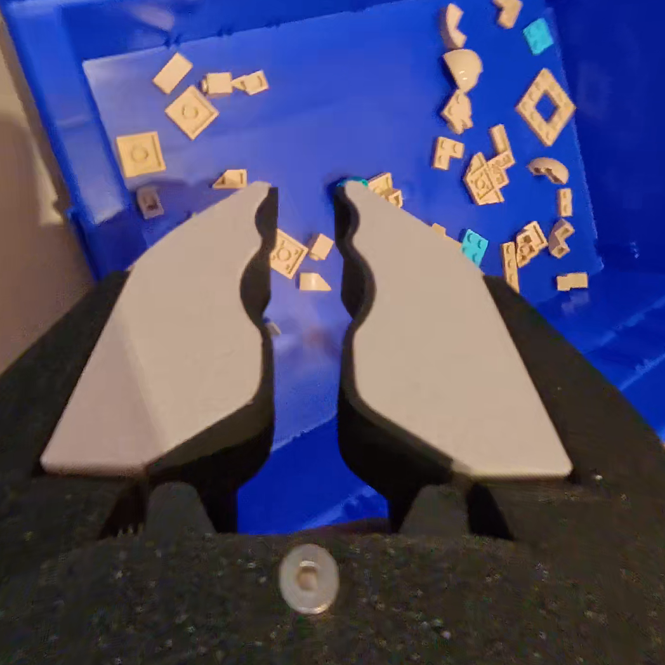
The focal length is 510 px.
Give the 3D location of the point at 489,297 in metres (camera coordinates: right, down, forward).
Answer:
(0.028, -0.008, 0.092)

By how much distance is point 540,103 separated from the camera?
0.922 ft

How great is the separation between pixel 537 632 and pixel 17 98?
21.0 centimetres

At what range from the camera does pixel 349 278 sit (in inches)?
4.09

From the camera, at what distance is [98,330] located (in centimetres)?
8.2

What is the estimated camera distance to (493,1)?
24.8cm

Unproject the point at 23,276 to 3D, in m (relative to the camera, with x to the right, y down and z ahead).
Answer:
(-0.116, -0.023, 0.186)

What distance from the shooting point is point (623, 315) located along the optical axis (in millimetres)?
279

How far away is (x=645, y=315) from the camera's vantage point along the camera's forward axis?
0.910ft

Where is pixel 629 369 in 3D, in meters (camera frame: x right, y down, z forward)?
(0.130, 0.011, 0.240)

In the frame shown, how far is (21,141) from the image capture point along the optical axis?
0.568ft

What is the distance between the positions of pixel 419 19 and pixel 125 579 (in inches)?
10.36

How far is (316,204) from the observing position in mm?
231

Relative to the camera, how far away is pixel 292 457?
24.2 centimetres
